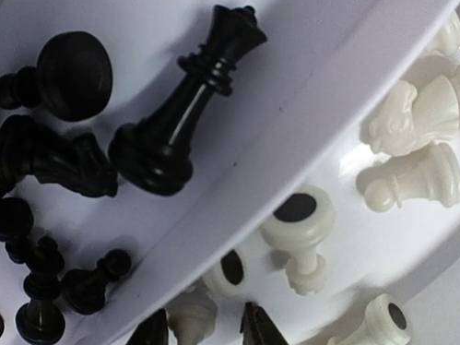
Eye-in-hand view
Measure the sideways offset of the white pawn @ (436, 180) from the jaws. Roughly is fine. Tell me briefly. Something like 5 cm to the right.
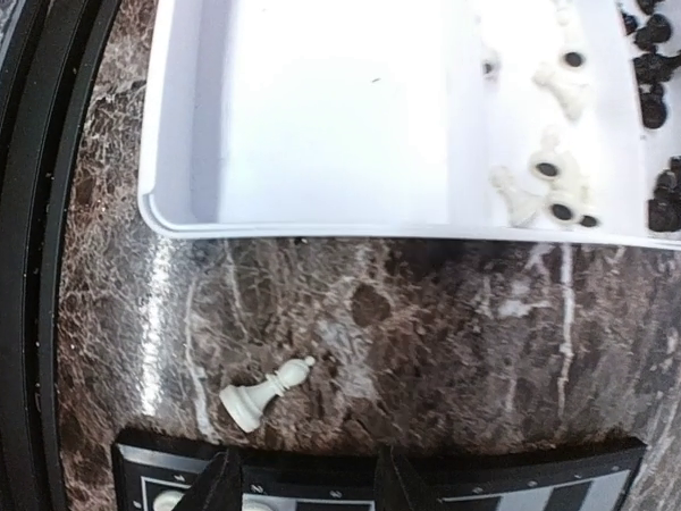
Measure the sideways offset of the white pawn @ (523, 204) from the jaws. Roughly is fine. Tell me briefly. Something like 9 cm to the right.
